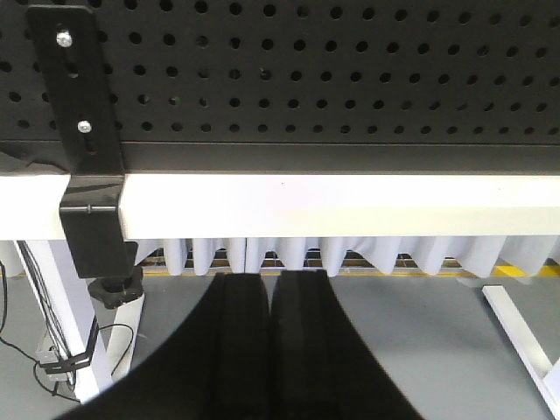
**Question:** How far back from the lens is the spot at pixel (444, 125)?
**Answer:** 10.4 inches or so.

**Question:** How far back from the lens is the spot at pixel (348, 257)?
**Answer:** 54.1 inches or so.

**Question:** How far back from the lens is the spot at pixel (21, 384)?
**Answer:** 39.9 inches or so.

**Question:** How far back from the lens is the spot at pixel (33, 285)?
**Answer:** 26.0 inches or so.

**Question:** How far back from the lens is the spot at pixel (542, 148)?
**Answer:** 11.1 inches or so.

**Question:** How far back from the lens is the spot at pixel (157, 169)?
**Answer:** 10.7 inches or so.

